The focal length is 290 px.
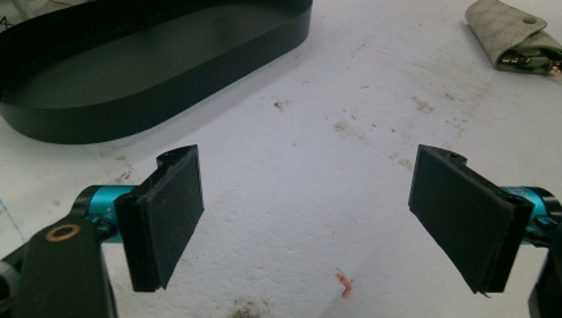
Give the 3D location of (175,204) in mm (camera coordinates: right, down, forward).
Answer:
(-30, 13, 80)

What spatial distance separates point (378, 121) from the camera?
0.22 m

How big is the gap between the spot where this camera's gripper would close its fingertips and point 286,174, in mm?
68

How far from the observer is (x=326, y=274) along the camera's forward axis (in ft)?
0.46

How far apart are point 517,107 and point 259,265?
9.68 inches

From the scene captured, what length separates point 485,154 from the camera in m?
0.20

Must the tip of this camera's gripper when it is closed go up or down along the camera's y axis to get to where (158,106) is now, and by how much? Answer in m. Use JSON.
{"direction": "up", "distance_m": 0.044}

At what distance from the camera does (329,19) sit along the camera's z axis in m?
0.34

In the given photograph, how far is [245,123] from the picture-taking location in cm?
21.0

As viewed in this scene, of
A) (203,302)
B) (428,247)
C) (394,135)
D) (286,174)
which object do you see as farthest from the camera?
(394,135)

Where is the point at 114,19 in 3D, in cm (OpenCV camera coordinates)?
(-16.4, -13.8, 28.1)

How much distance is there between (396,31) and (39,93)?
13.72 inches

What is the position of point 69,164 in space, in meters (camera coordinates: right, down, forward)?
(-0.133, 0.004, 0.179)

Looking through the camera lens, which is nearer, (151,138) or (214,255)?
(214,255)

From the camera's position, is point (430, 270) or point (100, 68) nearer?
point (430, 270)

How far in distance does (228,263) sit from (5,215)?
125mm

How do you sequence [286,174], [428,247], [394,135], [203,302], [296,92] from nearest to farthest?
1. [203,302]
2. [428,247]
3. [286,174]
4. [394,135]
5. [296,92]

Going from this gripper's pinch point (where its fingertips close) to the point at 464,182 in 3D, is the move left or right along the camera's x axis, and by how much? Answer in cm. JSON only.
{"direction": "right", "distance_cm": 4.1}

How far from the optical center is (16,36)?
0.23 meters

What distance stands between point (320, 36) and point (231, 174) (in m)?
0.20

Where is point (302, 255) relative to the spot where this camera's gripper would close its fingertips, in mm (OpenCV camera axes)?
(1, 41, 33)

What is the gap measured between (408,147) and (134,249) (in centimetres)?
18.4

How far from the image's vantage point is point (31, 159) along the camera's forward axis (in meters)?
0.18

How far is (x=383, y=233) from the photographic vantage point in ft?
0.51

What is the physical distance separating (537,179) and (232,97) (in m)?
0.22

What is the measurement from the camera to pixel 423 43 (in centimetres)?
30.8

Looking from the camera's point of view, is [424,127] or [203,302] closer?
[203,302]
